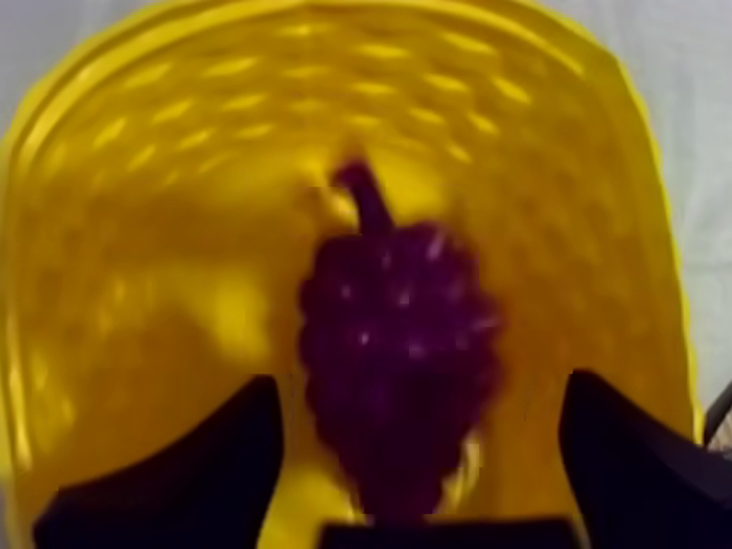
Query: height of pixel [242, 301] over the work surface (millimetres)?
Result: 0
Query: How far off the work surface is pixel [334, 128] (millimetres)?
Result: 21
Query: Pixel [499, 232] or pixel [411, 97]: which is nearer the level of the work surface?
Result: pixel [499, 232]
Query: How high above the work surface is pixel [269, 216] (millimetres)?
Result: 0
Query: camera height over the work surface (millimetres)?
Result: 245
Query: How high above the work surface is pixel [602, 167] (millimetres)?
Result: 92
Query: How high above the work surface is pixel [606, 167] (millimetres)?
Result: 93
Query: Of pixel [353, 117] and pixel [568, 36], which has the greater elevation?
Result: pixel [568, 36]
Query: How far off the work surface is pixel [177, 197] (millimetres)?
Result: 16
